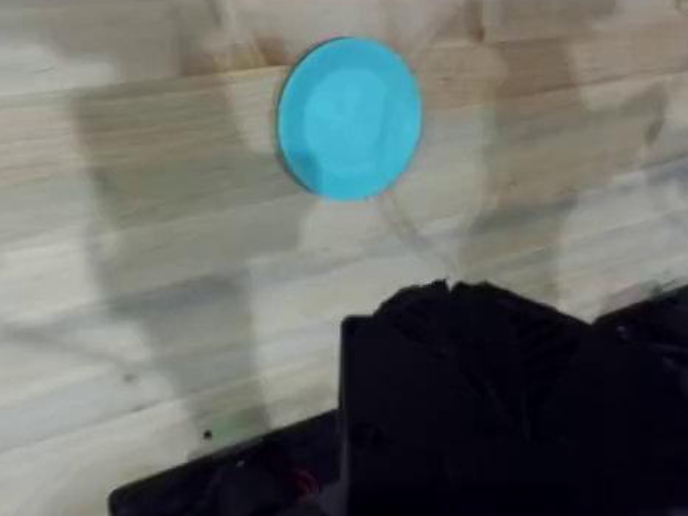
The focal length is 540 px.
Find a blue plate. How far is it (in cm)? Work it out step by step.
Pixel: (349, 107)
Endpoints: (349, 39), (349, 199)
Size in the image = 199 - 39 = 160 px
Actual size ~ 11.4 cm
Distance from the camera = focal length * actual size / size in the image = 540 * 11.4 / 160 = 38.5 cm
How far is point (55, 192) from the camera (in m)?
0.338
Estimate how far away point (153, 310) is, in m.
0.384
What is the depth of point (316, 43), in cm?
37.6
